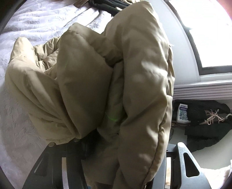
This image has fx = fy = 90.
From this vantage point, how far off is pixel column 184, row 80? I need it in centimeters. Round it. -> 79 cm
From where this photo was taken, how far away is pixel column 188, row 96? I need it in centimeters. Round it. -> 75 cm
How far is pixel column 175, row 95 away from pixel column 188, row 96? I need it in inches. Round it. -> 7 in
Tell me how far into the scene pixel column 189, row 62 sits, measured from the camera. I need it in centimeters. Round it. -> 63 cm
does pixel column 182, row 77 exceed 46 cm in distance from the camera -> yes
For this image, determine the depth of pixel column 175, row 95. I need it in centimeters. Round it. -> 90 cm
